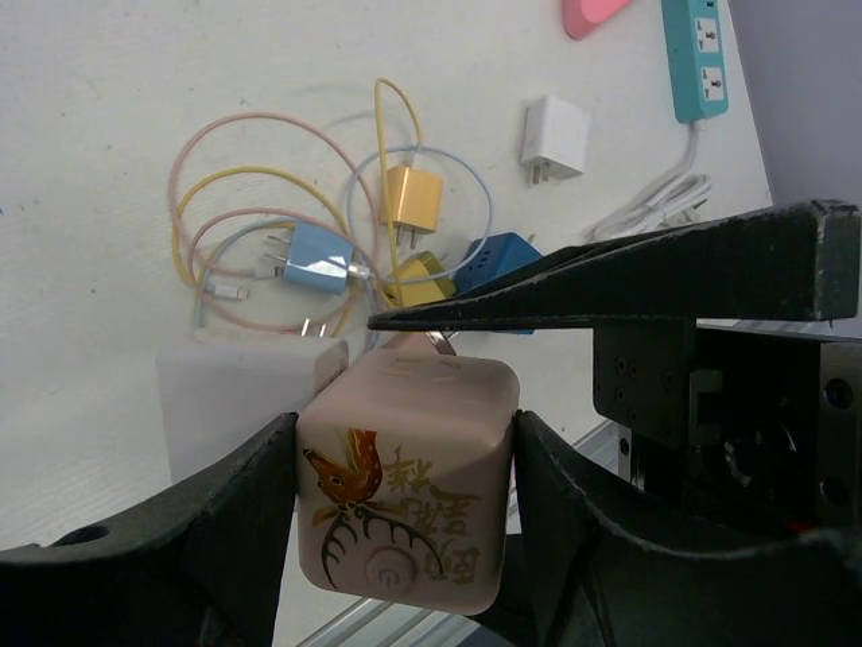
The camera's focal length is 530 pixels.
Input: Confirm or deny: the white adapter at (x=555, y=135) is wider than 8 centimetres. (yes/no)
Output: no
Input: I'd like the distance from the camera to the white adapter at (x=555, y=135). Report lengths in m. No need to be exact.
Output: around 0.45 metres
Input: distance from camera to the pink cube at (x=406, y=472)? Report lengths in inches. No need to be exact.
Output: around 5 inches
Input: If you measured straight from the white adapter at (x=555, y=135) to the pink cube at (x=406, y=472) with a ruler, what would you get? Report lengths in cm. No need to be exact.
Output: around 40 centimetres
